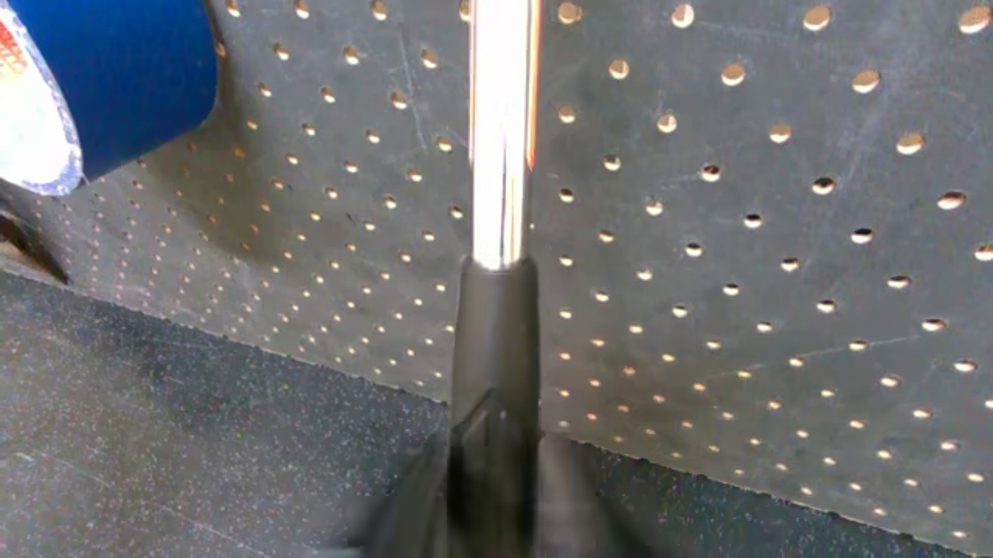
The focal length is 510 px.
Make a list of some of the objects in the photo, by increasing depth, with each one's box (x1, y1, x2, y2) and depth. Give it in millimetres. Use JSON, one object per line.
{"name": "blue tape roll", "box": [0, 0, 217, 194], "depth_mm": 144}
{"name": "black perforated metal panel", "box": [6, 0, 993, 553], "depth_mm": 148}

